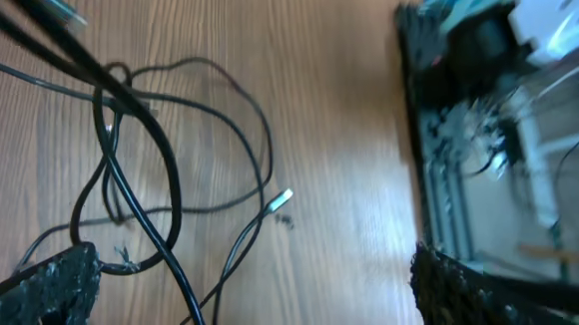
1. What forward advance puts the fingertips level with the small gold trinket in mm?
small gold trinket not found
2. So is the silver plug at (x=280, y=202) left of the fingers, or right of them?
right
